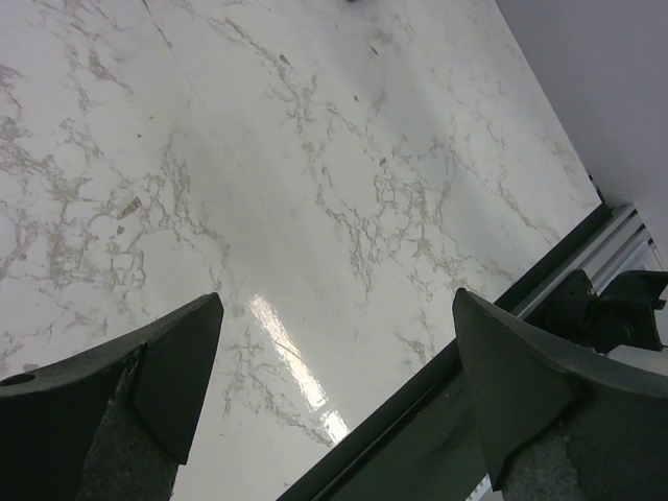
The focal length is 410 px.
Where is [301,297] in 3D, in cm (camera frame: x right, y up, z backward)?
(-4.0, -4.7, -42.1)

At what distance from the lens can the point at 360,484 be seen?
40.9 centimetres

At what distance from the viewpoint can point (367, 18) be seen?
527mm

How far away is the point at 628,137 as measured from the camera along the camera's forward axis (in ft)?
2.14

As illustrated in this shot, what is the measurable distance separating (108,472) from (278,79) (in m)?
0.45

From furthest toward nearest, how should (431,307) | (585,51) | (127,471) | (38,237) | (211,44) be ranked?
(585,51), (431,307), (211,44), (38,237), (127,471)

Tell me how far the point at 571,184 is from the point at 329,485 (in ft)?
1.85

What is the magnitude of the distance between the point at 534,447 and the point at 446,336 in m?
0.41

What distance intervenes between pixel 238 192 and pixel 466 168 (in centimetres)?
31.1

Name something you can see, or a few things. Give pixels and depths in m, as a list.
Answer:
- black base rail (439, 418): 0.462 m

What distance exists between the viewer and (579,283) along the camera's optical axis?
59.8cm

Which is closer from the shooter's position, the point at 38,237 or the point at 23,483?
the point at 23,483

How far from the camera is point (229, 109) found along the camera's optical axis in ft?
1.39

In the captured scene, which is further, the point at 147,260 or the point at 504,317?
the point at 147,260

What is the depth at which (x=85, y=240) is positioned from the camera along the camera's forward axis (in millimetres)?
348

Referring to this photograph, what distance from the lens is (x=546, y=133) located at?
0.64 metres

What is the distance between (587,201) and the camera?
655 millimetres

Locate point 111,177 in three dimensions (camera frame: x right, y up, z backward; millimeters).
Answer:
(-206, 67, -365)
